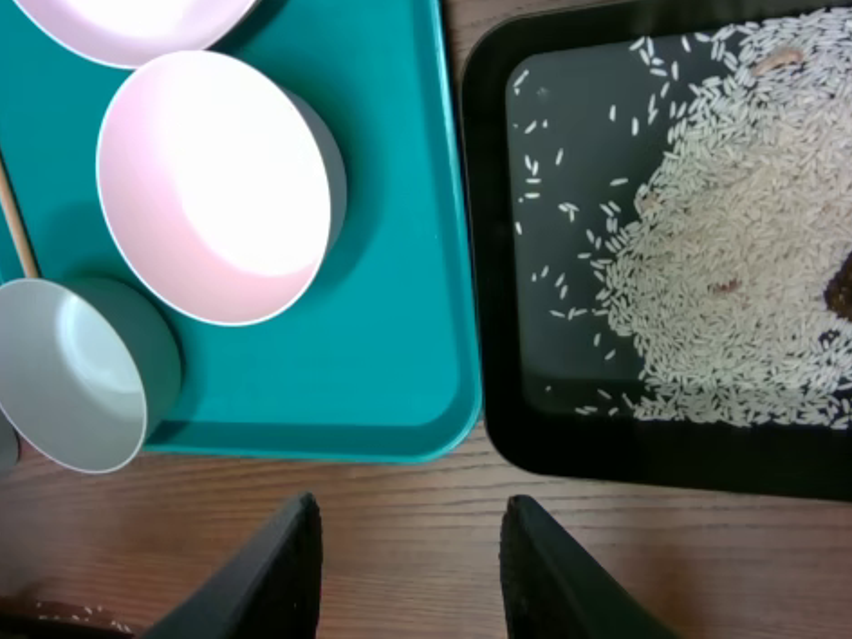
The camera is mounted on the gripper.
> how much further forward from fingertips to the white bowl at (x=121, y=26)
243 millimetres in the pointing direction.
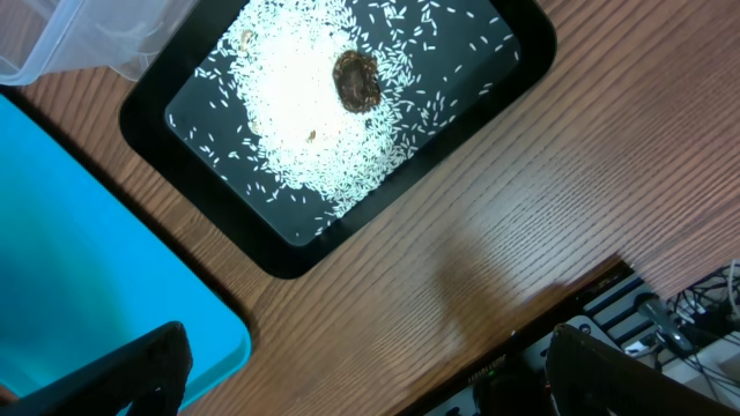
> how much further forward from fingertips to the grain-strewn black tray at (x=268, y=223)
230 millimetres in the pointing direction.
